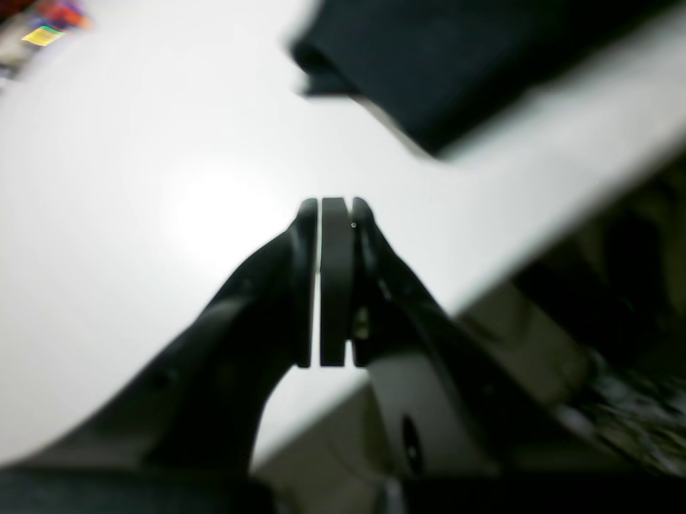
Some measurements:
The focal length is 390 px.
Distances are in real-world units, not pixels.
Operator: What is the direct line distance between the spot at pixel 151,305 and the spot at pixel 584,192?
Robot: Roughly 11.2 inches
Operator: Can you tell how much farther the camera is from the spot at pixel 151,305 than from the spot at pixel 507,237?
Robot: Roughly 3.0 inches
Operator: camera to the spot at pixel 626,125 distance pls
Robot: Roughly 8.0 inches
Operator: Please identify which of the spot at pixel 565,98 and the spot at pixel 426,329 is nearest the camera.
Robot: The spot at pixel 426,329
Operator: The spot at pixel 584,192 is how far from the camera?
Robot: Roughly 7.9 inches
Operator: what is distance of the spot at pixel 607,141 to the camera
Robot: Roughly 8.1 inches
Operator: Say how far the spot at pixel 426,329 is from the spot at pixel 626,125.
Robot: Roughly 8.0 inches
